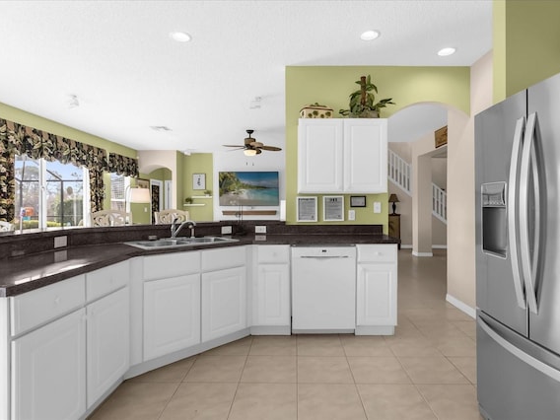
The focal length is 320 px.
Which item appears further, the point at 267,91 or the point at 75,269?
the point at 267,91

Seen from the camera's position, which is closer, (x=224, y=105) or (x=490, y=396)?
(x=490, y=396)

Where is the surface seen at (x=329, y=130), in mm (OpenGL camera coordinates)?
(493, 782, -3180)

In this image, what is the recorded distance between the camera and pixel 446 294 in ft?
14.0

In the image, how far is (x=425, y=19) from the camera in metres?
2.62

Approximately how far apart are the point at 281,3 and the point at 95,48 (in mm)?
1913

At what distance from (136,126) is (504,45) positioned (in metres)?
6.00

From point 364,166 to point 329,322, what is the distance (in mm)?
1533

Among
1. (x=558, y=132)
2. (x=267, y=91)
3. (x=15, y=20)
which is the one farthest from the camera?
(x=267, y=91)

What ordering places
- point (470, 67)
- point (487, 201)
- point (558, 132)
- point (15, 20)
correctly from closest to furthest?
point (558, 132)
point (487, 201)
point (15, 20)
point (470, 67)

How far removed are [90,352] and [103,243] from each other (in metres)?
1.15

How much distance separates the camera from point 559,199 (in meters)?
1.20

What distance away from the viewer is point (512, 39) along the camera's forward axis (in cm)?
180

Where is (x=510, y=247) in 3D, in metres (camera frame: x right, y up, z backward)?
(0.99, -0.16, -1.36)

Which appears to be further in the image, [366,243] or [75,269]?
[366,243]

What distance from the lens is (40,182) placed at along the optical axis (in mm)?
5819

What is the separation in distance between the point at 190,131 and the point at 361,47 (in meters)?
4.46

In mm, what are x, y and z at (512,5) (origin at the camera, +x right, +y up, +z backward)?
(1325, 1166, -1804)

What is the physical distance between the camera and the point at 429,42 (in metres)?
2.99

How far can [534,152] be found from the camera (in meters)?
1.28

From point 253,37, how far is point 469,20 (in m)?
1.83

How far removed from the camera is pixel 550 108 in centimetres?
124

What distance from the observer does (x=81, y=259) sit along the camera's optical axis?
1.92 meters
